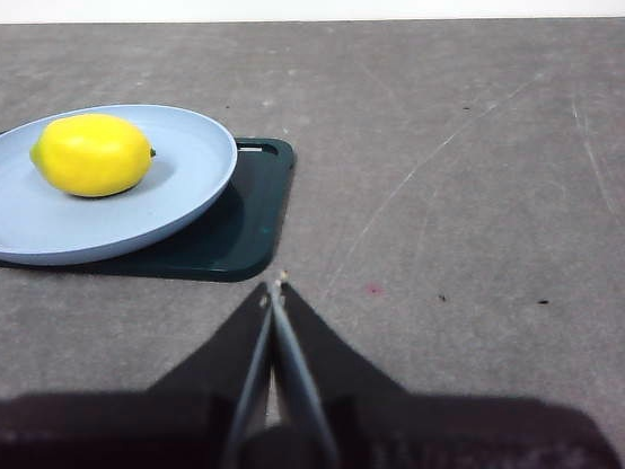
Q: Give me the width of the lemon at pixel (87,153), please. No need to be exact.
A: Approximately 7 centimetres.
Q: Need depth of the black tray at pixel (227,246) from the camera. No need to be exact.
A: Approximately 32 centimetres.
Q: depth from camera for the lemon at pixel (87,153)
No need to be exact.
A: Approximately 33 centimetres.
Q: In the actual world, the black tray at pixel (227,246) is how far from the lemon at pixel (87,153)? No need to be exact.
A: Approximately 11 centimetres.
